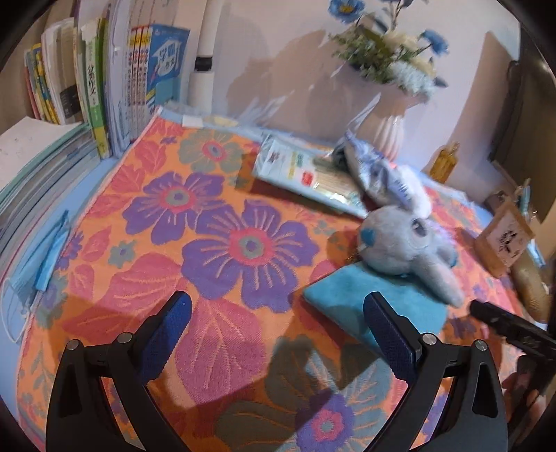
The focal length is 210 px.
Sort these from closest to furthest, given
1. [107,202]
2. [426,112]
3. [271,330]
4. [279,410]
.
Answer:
[279,410], [271,330], [107,202], [426,112]

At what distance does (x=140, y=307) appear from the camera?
0.12 metres

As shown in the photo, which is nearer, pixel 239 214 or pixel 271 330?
pixel 271 330

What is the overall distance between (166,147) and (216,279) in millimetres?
206

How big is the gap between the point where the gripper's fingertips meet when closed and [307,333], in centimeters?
4.0

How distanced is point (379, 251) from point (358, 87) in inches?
15.29

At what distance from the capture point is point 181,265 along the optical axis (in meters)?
0.15

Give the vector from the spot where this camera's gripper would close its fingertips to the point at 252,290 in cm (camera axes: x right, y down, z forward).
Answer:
(-1.6, 0.7, 1.8)

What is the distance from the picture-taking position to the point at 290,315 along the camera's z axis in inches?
5.52

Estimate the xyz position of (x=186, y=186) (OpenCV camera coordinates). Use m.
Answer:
(-0.098, -0.050, 0.214)

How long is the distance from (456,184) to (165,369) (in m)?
0.81

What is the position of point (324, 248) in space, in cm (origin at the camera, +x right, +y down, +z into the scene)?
(4.5, 1.5, 19.4)

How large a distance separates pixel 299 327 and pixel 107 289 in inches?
5.58

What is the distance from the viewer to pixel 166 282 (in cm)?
13.6

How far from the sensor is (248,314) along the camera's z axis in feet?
0.44

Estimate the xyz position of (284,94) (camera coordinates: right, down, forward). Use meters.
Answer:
(0.018, -0.284, 0.374)

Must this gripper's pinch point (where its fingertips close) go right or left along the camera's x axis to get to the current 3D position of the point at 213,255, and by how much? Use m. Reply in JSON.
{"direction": "left", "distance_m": 0.049}

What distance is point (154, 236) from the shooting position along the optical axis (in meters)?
0.16

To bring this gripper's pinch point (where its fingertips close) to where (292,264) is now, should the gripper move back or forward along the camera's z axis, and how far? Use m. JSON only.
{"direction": "forward", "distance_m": 0.042}

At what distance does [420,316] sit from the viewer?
0.12m

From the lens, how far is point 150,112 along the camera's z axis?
269 millimetres

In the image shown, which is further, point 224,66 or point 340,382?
point 224,66

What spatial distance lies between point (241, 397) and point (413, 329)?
98 millimetres

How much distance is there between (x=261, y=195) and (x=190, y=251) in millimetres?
101

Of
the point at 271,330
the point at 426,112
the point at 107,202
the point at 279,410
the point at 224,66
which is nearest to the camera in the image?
the point at 279,410

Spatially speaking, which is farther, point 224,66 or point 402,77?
point 224,66

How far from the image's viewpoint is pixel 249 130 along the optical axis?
1.140ft
